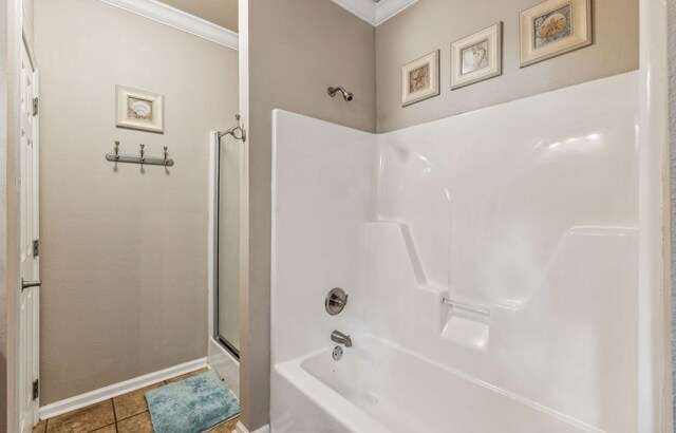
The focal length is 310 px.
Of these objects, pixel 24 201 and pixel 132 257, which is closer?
pixel 24 201

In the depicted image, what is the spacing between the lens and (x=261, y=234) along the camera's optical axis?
5.18ft

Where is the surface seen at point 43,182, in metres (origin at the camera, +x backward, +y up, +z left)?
(-1.86, 0.21, 1.78)

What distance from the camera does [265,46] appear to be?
1.59 metres

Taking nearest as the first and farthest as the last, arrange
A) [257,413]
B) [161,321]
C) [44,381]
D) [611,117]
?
[611,117] → [257,413] → [44,381] → [161,321]

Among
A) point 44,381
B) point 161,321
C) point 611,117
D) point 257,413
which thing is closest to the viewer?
point 611,117

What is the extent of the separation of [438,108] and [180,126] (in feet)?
6.26

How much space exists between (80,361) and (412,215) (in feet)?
7.59

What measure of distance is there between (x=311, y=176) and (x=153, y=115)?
1411 mm

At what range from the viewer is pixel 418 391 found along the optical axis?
5.37ft

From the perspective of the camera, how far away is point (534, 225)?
4.43 feet

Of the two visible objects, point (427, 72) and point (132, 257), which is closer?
point (427, 72)

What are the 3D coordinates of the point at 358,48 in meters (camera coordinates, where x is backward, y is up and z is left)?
(-2.01, 1.10, -0.13)

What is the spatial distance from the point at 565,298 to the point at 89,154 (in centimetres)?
276

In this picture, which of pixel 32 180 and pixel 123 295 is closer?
pixel 32 180

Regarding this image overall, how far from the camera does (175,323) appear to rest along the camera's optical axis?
237cm

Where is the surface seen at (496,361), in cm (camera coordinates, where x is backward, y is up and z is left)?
(-141, -67, -73)

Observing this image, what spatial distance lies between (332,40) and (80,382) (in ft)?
8.85

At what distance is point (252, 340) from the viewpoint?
1.54 m

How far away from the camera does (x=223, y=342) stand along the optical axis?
2359mm

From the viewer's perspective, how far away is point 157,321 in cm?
229

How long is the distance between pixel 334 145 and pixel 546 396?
1.57 meters

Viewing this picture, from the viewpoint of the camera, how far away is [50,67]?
187 cm
